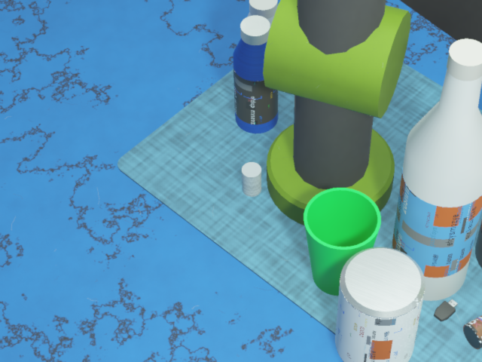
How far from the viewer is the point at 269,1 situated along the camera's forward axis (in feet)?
3.932

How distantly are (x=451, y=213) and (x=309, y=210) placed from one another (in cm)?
13.9

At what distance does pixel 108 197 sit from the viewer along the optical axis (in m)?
1.201

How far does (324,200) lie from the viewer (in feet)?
3.552

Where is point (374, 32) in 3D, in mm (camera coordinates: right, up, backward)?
(117, 130, -998)

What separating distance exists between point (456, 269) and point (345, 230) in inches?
4.48

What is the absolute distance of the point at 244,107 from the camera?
4.003 ft

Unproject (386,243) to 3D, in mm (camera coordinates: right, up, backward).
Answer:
(147, -63, -1153)

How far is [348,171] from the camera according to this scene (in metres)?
1.135

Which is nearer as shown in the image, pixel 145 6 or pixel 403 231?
pixel 403 231

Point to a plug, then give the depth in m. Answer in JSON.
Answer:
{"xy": [445, 310], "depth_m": 1.096}

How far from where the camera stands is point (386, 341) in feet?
3.300

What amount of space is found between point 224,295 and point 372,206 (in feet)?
0.568

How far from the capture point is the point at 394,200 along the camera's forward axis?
118.7 cm

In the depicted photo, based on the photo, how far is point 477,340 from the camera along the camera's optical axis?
106.1 cm

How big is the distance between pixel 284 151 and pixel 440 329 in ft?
0.800

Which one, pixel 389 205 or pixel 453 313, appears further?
pixel 389 205

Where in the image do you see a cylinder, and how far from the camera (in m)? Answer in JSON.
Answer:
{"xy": [251, 179], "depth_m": 1.171}

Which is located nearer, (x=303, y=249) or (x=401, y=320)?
(x=401, y=320)
